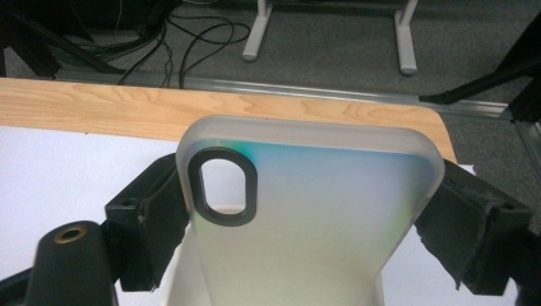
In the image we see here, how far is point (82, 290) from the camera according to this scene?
0.156ft

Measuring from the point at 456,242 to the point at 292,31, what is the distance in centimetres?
159.3

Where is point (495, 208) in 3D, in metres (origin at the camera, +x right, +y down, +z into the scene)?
(0.052, 0.013, 0.063)

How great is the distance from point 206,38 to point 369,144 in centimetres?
158.7

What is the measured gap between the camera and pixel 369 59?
136.8 centimetres

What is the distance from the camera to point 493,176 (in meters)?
1.013

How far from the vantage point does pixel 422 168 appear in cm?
6.8

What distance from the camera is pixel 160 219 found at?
72 mm

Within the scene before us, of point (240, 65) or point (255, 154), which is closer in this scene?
point (255, 154)

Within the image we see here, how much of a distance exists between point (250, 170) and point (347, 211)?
0.030 m

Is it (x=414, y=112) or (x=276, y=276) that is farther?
(x=414, y=112)

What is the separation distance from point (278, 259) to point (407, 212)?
4.2 cm

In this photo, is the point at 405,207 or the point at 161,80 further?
the point at 161,80

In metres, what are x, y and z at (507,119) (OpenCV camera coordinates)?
(0.988, -0.138, 1.146)

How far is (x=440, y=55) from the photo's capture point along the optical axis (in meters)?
1.371

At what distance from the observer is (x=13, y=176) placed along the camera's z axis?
276mm

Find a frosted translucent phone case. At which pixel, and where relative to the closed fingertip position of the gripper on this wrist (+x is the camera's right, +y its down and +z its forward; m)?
(306, 216), offset (0.002, 0.012, -0.033)

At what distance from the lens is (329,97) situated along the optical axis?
1230mm
